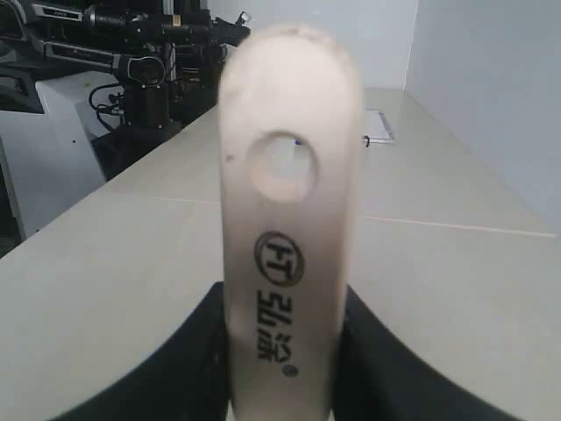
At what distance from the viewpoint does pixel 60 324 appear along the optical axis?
41.1cm

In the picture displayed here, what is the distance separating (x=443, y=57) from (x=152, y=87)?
829mm

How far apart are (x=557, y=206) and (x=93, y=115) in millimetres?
1148

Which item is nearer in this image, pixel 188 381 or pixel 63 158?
pixel 188 381

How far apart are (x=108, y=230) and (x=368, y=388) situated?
0.573m

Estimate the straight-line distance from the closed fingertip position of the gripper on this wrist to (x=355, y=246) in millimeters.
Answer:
475

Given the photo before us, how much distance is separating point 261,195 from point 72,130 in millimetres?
1309

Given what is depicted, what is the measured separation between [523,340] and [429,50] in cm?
120.4

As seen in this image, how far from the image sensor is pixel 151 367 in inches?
2.99

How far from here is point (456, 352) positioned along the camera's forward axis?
40.5 cm

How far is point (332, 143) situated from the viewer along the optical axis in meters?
0.070

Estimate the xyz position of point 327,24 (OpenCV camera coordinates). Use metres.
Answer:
(0.199, -0.686, 1.760)

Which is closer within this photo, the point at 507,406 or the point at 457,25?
the point at 507,406

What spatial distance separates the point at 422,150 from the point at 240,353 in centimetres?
101.1

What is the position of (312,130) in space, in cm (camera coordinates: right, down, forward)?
(0.6, -1.0, 7.0)

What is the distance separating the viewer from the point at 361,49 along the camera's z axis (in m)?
1.767

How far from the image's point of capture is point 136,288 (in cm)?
47.0

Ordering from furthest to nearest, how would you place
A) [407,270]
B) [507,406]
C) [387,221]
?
1. [387,221]
2. [407,270]
3. [507,406]

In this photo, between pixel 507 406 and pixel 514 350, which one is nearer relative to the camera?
pixel 507 406

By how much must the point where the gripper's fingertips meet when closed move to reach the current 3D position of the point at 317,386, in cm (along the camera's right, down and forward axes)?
(0.7, 0.6, -3.0)

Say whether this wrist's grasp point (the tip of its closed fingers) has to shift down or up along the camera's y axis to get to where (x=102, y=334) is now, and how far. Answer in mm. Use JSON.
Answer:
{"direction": "down", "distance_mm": 96}

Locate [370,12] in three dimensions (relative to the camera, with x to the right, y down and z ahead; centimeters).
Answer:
(36.0, -70.8, 170.4)

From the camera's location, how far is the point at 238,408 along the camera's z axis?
10.0cm

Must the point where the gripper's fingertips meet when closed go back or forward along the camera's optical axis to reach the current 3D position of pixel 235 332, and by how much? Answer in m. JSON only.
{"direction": "back", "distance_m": 0.031}

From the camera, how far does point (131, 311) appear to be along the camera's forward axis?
43.3 cm

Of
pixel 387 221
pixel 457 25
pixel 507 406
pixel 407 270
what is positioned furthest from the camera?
pixel 457 25

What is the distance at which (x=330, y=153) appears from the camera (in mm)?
71
